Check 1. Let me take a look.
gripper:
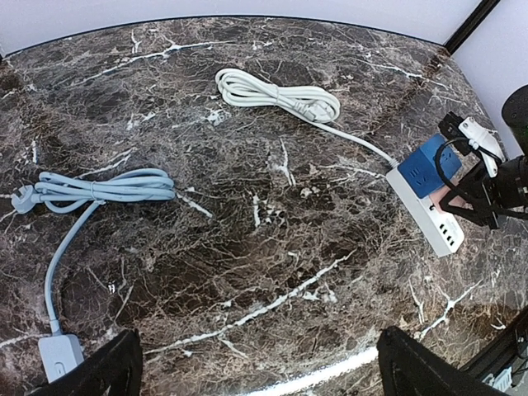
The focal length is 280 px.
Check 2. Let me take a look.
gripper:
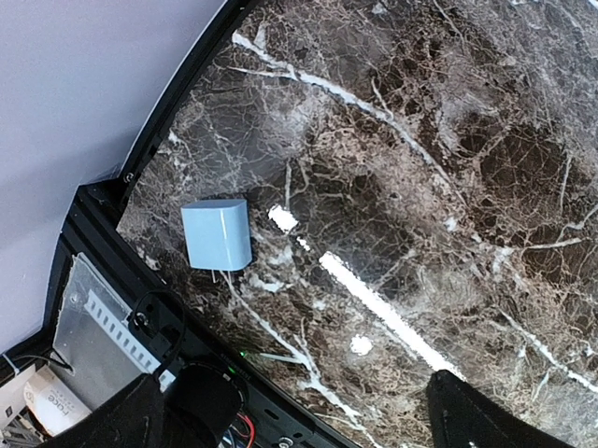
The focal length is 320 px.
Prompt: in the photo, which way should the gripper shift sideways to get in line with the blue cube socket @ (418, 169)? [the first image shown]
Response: Right

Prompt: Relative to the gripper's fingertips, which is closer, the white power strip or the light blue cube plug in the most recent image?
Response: The light blue cube plug

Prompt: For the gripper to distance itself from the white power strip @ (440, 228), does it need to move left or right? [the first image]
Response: Left

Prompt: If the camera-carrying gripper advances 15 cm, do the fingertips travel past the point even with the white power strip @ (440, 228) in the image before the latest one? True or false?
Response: False

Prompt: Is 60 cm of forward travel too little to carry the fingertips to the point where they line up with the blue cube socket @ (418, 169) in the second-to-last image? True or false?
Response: False

